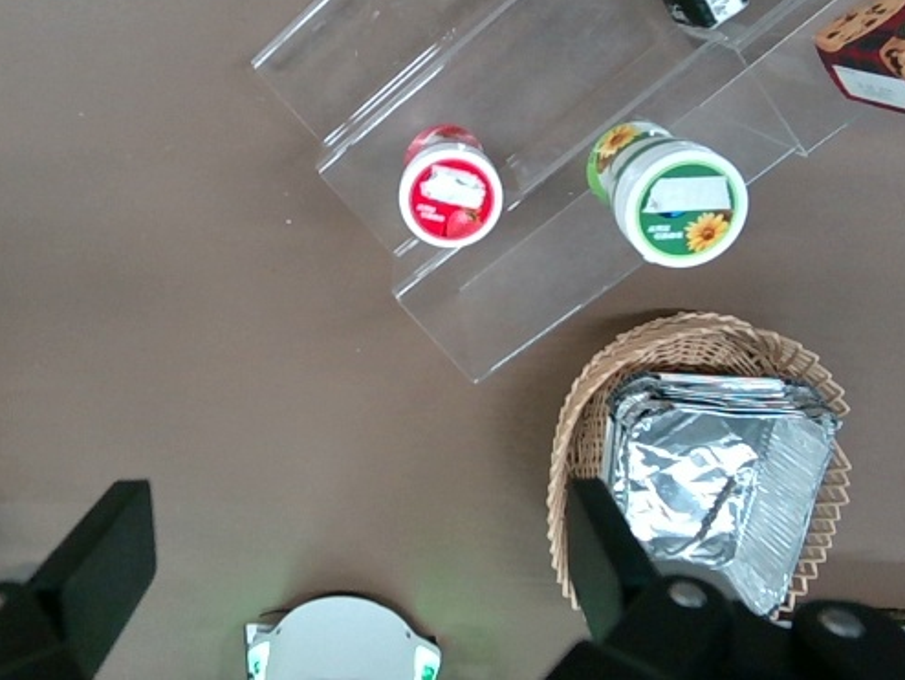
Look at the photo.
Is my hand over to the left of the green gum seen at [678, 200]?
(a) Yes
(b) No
a
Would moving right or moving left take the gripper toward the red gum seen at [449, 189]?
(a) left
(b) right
b
